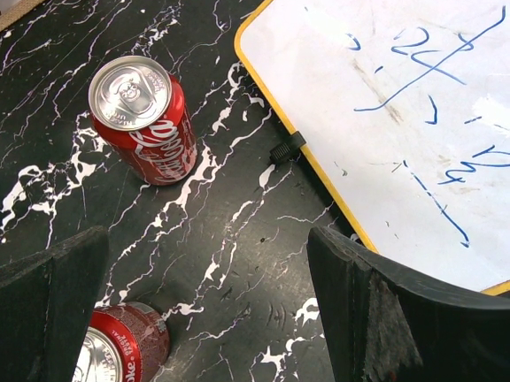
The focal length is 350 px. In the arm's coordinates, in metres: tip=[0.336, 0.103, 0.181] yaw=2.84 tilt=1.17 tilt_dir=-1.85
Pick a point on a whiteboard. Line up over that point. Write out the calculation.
Whiteboard: pixel (387, 70)
Spot straight below the gripper: (220, 265)
Offset right in the picture ≈ 0.130 m
Offset up in the picture ≈ 0.140 m
Picture right, in the arm's axes = (cos(yaw), sin(yaw)) = (cos(2.84), sin(2.84)) = (-0.955, 0.297)
Picture up, in the arm's axes = (-sin(yaw), cos(yaw)) = (-0.297, -0.955)
Move = offset right × picture right + offset up × picture up = 0.130 × (-0.955, 0.297) + 0.140 × (-0.297, -0.955) = (-0.166, -0.095) m
Target = tip + move = (0.336, 0.103) + (-0.166, -0.095) = (0.170, 0.008) m
Length of the move = √((-0.166)² + (-0.095)²) = 0.191 m
Lined up already (within 0.02 m)? 0.191 ≥ 0.02, so no
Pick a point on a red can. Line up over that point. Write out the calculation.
Red can: pixel (136, 101)
Spot straight below the gripper: (220, 265)
Offset right in the picture ≈ -0.050 m
Offset up in the picture ≈ 0.092 m
Picture right, in the arm's axes = (cos(yaw), sin(yaw)) = (cos(2.84), sin(2.84)) = (-0.955, 0.297)
Picture up, in the arm's axes = (-sin(yaw), cos(yaw)) = (-0.297, -0.955)
Move = offset right × picture right + offset up × picture up = -0.050 × (-0.955, 0.297) + 0.092 × (-0.297, -0.955) = (0.020, -0.103) m
Target = tip + move = (0.336, 0.103) + (0.020, -0.103) = (0.356, 0.000) m
Length of the move = √(0.020² + (-0.103)²) = 0.105 m
Lined up already (within 0.02 m)? 0.105 ≥ 0.02, so no
